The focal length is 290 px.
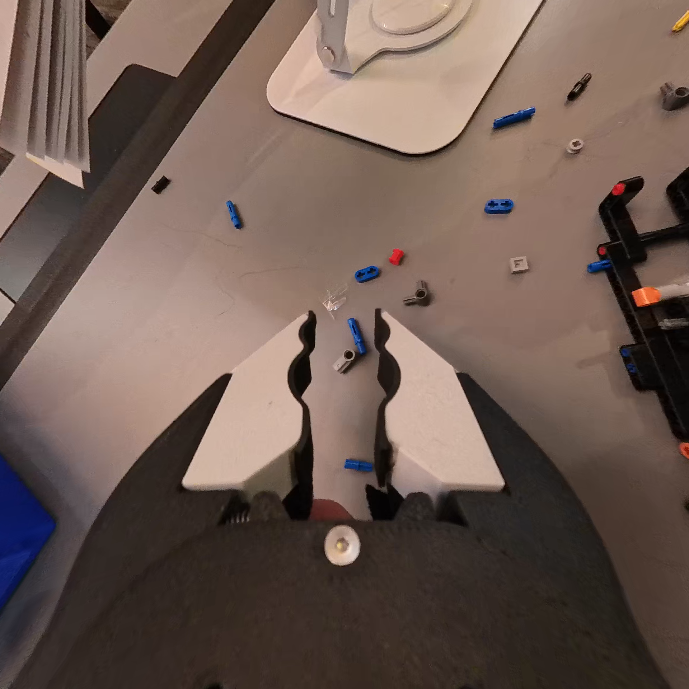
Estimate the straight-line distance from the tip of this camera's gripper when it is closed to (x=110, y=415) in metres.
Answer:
0.193

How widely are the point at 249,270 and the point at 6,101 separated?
0.435 ft

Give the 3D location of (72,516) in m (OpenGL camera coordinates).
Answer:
(-0.188, -0.119, -0.200)

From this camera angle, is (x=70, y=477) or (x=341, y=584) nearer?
(x=341, y=584)

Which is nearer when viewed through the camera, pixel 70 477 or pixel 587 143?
pixel 587 143

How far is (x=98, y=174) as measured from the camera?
269mm

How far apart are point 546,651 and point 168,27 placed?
487 millimetres

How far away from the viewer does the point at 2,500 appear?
18.9 centimetres

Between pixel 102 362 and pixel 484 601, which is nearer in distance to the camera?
pixel 484 601

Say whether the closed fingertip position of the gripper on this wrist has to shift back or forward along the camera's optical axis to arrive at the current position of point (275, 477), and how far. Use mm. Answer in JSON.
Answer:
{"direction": "back", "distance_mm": 84}

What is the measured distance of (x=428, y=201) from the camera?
19.2 cm

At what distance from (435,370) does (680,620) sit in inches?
6.39

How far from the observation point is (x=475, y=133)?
0.194m

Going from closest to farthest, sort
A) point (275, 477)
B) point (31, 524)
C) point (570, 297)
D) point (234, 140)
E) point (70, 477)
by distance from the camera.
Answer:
point (275, 477), point (570, 297), point (31, 524), point (70, 477), point (234, 140)

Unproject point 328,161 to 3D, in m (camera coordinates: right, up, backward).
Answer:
(-0.012, 0.137, -0.216)

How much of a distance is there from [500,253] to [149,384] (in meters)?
0.252

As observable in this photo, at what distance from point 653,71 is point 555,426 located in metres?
0.225

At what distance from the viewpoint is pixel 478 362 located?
0.164 m

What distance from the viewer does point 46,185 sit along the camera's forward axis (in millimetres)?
283

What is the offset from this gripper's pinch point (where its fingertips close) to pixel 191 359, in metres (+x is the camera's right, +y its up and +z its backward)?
(-0.109, -0.026, -0.054)

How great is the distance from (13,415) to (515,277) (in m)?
0.381

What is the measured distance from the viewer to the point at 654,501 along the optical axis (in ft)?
0.442

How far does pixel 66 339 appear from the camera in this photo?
23.5cm

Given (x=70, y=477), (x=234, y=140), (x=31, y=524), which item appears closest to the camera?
(x=31, y=524)

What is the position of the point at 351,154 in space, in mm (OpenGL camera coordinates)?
(5, 140, -213)

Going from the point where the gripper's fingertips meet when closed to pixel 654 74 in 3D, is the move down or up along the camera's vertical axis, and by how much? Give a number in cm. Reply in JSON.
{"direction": "up", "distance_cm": 14.9}

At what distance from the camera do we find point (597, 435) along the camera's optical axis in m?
0.145
